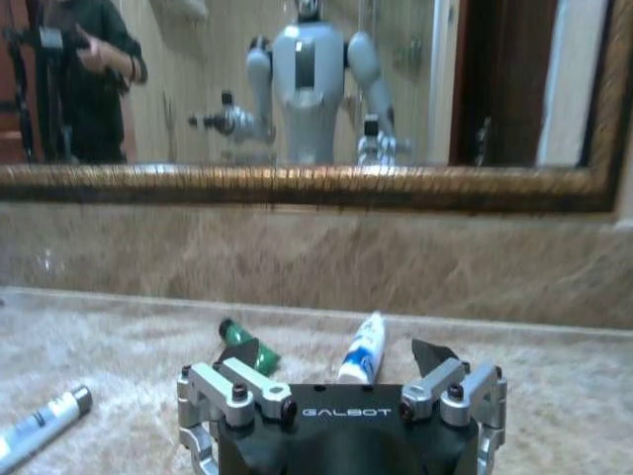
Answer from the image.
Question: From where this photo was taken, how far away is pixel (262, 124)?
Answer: Around 1407 millimeters

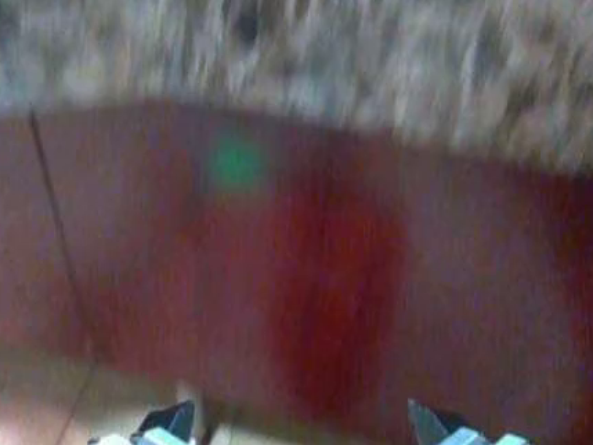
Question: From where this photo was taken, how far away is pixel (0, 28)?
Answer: Around 322 millimeters

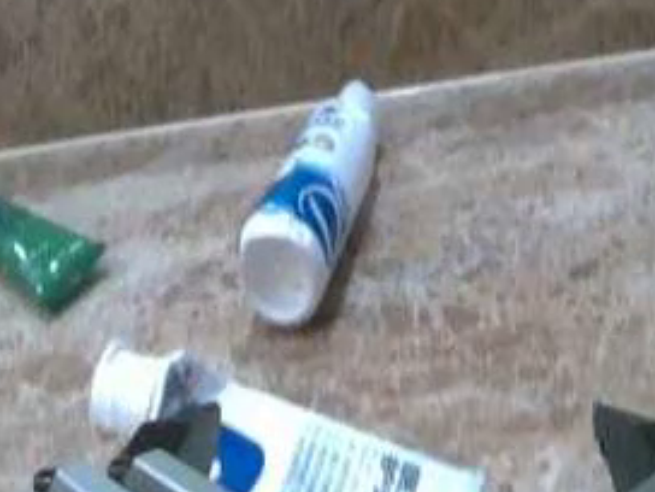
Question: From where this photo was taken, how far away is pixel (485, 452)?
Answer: Around 270 millimeters

